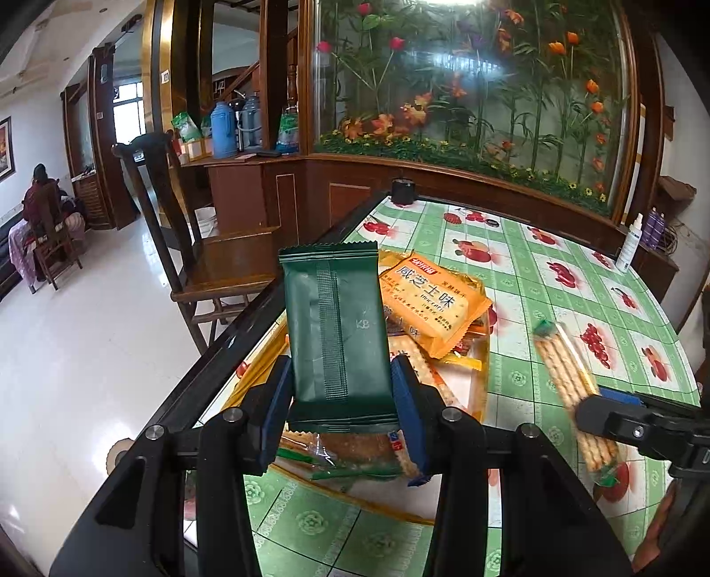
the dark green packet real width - 4.3 cm
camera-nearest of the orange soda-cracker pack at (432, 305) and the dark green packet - the dark green packet
